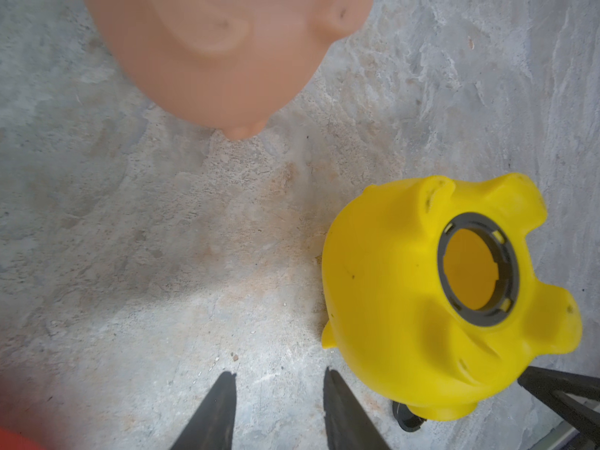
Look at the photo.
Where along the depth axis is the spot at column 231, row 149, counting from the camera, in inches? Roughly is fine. about 6in
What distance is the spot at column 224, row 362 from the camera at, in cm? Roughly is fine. about 15cm
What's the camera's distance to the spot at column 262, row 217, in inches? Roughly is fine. about 7in
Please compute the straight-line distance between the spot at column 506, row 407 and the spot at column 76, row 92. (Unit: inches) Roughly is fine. about 17in
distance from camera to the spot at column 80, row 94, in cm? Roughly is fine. about 13cm
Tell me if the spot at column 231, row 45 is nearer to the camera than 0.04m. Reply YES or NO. NO
